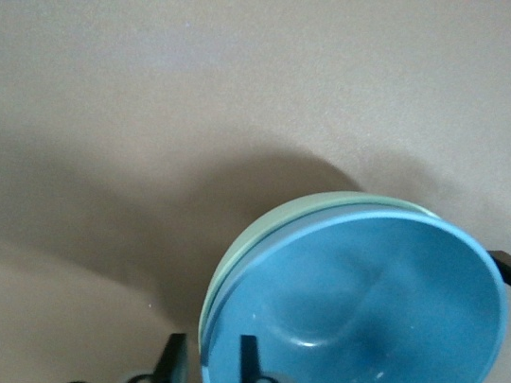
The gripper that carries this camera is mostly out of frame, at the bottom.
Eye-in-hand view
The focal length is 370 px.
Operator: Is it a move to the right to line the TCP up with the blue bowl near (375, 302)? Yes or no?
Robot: Yes
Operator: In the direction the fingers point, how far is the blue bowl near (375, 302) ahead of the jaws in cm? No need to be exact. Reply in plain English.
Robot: The gripper's remaining advance to be level with the blue bowl near (375, 302) is 4cm.
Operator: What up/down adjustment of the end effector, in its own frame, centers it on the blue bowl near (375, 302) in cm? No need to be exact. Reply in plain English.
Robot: On the wrist cam picture, the blue bowl near (375, 302) is away from where the fingers aim, vertically, by 2cm up.
